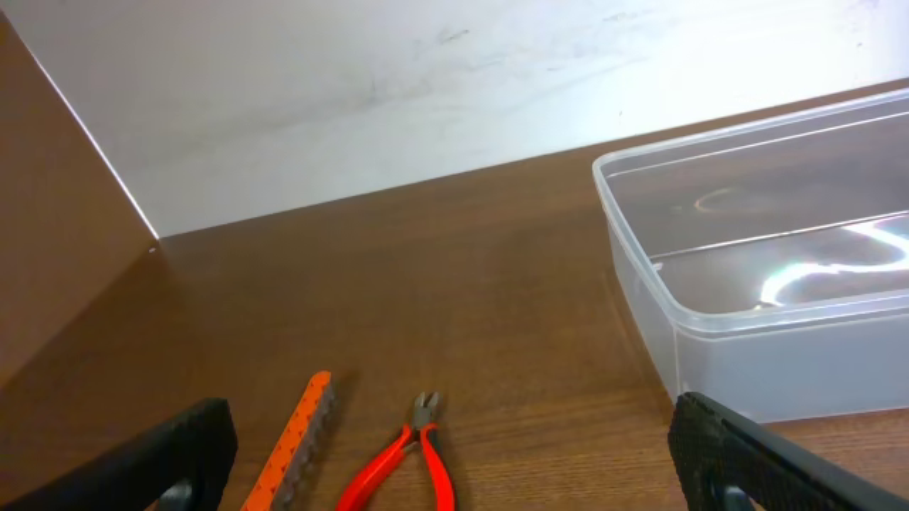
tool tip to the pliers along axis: 15.0 centimetres
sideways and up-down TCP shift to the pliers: left: 2.3 centimetres, down: 16.2 centimetres
